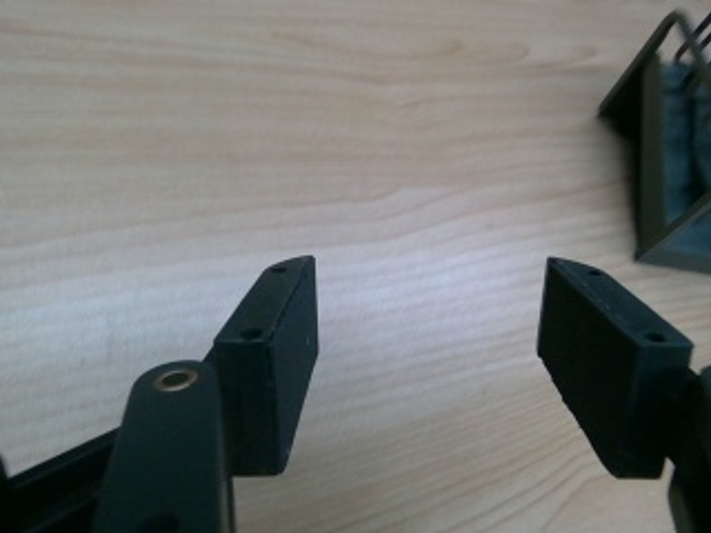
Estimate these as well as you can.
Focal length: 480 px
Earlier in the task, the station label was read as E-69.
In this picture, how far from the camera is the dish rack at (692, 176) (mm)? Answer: 196 millimetres
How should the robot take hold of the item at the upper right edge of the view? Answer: Grip its frame gently, without bending it
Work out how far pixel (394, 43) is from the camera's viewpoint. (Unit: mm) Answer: 244 millimetres
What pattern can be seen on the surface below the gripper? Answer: Pale wood grain
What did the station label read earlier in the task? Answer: The station label read E-69.
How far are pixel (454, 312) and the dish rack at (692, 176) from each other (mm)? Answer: 123 millimetres
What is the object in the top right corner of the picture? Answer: A dark rack with thin bars
